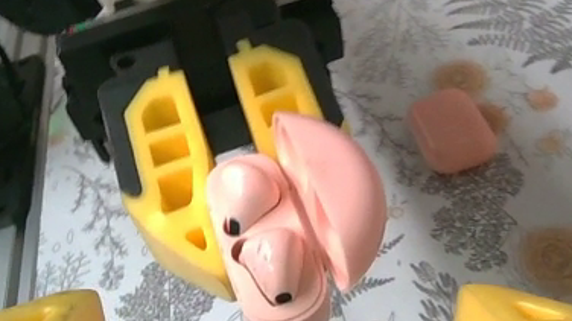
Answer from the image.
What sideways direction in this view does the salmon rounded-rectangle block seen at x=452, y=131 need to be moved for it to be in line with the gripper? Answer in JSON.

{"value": "left"}

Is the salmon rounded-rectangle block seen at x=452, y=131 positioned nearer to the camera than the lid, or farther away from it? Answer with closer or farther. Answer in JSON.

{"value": "farther"}

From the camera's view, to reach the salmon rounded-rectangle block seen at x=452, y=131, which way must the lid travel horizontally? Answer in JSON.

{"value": "right"}

